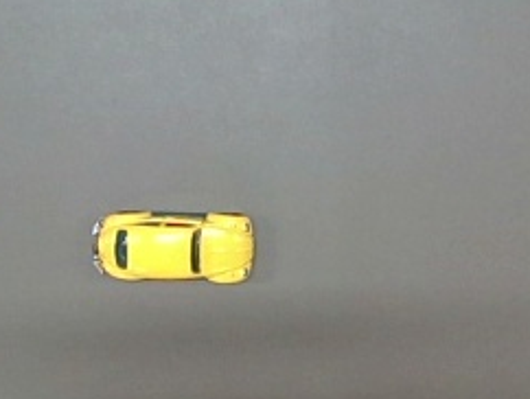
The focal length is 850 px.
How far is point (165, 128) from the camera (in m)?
0.595
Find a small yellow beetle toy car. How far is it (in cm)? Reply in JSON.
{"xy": [171, 244], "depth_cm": 56.7}
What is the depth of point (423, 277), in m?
0.610
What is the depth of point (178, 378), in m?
0.610
